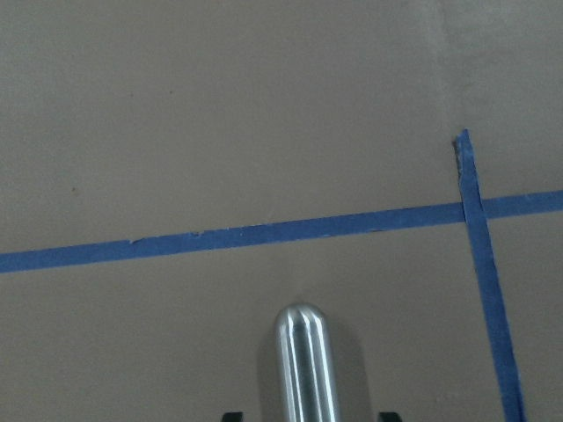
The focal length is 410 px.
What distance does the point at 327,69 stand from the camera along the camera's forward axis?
0.215 m

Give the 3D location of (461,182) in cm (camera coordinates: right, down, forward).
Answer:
(8.8, -1.5, 20.0)

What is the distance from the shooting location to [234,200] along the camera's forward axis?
0.205 m

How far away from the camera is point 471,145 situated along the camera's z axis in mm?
203

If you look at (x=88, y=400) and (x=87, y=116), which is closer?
(x=88, y=400)

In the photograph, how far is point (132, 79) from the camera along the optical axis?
0.723 ft

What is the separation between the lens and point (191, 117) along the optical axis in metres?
0.215

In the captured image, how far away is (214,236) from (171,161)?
4.6 cm

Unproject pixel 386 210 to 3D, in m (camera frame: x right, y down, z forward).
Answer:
(0.051, -0.001, 0.199)

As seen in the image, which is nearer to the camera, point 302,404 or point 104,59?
point 302,404

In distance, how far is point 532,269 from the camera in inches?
7.51

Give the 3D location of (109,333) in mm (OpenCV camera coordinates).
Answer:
(-83, 58, 196)

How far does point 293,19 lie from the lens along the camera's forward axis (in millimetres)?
222

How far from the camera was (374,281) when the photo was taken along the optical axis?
193mm

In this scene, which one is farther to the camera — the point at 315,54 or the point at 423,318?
the point at 315,54

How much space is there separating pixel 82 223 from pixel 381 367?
0.161m

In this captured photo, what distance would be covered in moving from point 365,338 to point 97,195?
15.0 cm

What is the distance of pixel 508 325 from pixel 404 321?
47 mm

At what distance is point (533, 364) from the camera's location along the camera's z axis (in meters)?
0.183

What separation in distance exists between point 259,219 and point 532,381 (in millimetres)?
144

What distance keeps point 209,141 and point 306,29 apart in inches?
3.16
